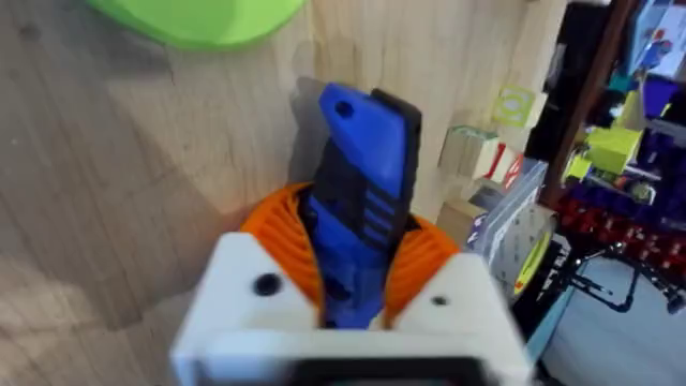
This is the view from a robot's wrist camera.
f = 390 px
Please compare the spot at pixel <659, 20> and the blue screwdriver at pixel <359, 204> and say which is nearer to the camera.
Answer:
That's the blue screwdriver at pixel <359, 204>.
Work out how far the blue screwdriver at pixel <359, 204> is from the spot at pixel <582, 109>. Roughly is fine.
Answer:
roughly 1155 millimeters
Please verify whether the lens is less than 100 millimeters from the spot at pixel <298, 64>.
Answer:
No
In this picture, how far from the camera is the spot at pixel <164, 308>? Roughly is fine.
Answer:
165 millimeters, roughly.
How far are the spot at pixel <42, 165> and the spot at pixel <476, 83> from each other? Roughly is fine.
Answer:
~265 millimeters
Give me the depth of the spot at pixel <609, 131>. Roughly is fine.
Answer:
Its depth is about 1208 millimeters.
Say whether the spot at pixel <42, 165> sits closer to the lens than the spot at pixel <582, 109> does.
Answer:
Yes
